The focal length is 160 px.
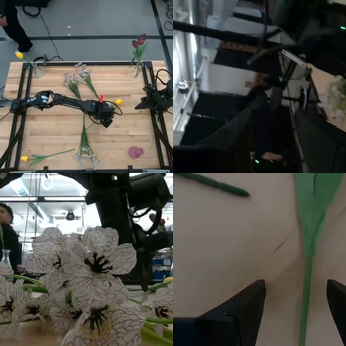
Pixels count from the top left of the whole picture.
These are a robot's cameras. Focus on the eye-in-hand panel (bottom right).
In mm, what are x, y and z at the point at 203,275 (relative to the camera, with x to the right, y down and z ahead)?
(-37, 11, 111)

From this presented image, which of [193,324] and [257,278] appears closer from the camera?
[193,324]

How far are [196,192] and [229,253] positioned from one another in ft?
0.148

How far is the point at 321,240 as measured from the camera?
10.7 centimetres

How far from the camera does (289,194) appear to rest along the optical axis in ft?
0.349

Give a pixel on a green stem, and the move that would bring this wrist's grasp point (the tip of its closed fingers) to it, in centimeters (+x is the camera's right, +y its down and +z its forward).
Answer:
[306,288], offset (0.8, 0.1, 0.2)

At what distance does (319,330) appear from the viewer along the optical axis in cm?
10.9

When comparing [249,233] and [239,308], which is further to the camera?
[249,233]

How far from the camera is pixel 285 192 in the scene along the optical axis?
0.349 feet

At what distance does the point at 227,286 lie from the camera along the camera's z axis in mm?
111

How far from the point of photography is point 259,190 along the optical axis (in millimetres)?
107

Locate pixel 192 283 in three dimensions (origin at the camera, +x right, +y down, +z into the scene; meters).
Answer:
(-0.044, 0.016, 0.111)

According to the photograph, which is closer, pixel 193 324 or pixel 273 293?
pixel 193 324

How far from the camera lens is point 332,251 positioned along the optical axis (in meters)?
0.107

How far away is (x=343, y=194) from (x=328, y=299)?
0.248ft

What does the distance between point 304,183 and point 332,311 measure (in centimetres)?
8.7

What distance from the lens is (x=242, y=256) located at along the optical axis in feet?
0.359

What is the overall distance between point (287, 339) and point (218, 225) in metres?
0.094
